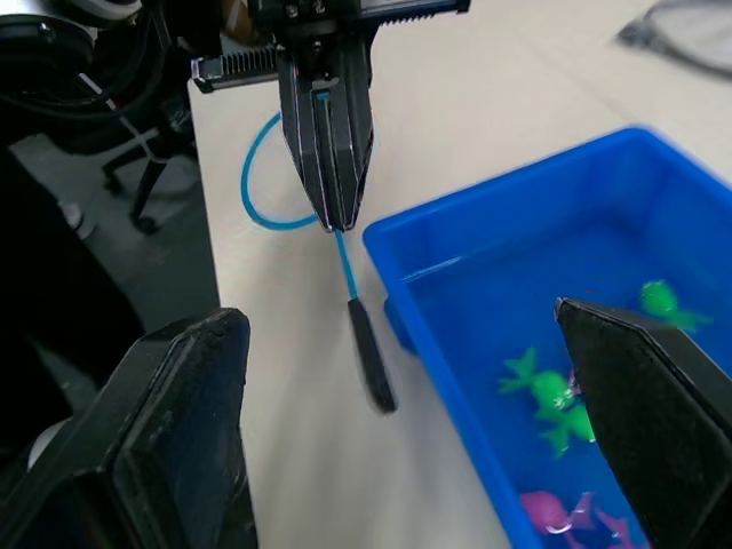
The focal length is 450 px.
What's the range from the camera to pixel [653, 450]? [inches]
2.7 inches

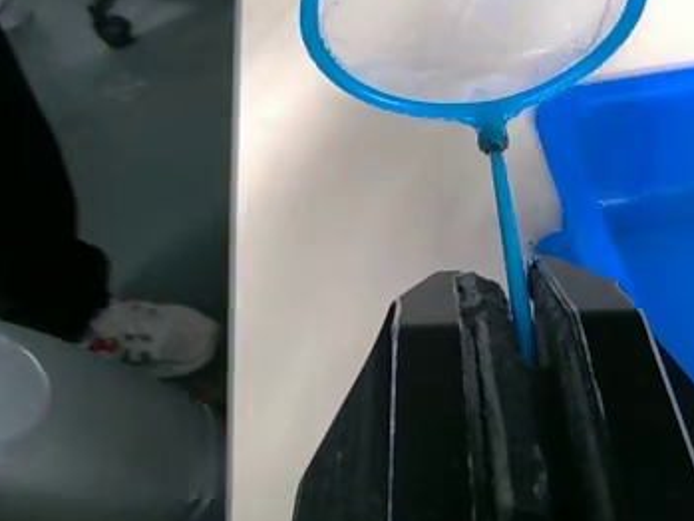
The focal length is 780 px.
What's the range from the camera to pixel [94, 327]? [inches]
39.1 inches

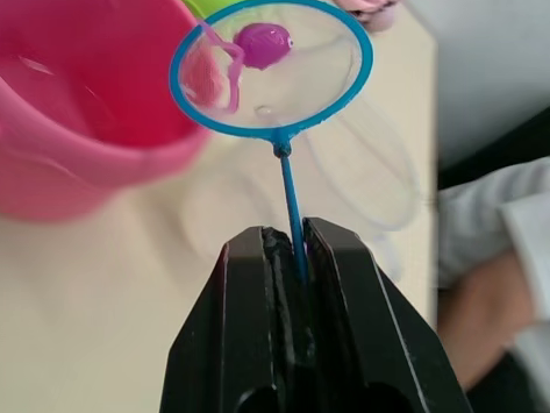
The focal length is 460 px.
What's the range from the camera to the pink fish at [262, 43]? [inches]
6.9 inches

